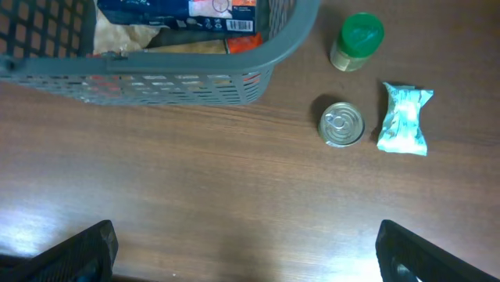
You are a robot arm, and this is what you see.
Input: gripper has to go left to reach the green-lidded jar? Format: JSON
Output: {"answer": false}
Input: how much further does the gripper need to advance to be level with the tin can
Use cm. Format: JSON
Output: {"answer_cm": 33.8}
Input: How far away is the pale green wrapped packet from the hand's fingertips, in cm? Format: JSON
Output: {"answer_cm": 43.6}
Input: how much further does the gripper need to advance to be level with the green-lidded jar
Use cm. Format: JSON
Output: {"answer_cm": 35.7}
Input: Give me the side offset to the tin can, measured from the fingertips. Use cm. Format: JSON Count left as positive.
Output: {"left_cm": -16.0}
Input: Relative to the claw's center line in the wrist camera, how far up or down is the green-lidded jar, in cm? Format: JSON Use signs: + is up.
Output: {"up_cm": 4.8}
